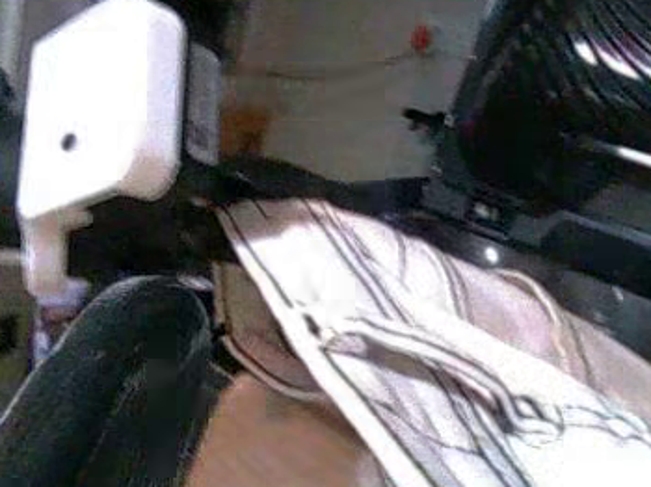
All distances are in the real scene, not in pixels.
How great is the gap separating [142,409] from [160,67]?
4.31 inches

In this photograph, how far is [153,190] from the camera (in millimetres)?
171

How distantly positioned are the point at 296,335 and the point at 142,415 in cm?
10.3

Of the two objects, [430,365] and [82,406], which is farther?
[430,365]

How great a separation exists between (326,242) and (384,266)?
1.9 cm

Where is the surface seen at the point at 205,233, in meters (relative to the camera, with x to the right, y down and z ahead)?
(-0.034, -0.003, 0.216)

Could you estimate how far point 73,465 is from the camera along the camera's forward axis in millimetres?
65

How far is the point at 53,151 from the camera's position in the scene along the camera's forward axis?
0.183 metres

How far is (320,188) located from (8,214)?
93mm

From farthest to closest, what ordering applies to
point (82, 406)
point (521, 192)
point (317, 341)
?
point (521, 192) → point (317, 341) → point (82, 406)

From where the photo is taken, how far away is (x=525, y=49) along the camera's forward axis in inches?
25.46

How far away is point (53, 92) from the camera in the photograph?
18.7 centimetres

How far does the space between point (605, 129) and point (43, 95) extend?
0.523 metres

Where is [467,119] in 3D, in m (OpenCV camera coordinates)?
(0.126, -0.109, 0.658)

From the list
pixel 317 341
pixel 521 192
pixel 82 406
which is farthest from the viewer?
pixel 521 192

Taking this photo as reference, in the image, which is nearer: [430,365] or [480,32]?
[430,365]

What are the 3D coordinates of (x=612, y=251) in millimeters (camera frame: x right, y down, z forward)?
(221, 6, 563)

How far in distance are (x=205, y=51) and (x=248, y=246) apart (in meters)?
0.052

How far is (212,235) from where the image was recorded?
8.49 inches

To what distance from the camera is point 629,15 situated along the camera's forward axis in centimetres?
61.4

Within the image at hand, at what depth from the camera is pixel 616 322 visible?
21.88 inches

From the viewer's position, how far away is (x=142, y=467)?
0.077 meters

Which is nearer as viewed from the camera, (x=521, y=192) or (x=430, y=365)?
(x=430, y=365)
